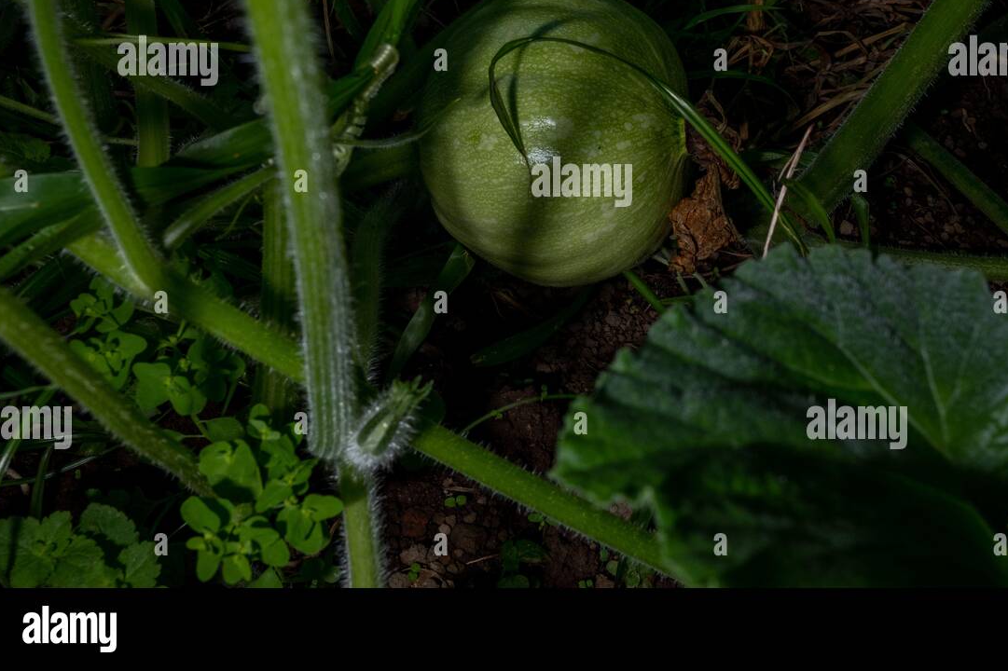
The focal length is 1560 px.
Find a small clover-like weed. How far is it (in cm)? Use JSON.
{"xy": [255, 501], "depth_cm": 78.5}
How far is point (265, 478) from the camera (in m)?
0.79
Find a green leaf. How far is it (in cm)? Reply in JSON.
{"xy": [768, 398], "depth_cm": 63.5}
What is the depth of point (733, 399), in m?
0.63
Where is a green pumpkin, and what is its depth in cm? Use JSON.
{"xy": [559, 130], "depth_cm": 87.9}
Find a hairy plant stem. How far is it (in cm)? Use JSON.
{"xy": [432, 438], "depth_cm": 75.1}
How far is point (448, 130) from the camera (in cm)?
88.7
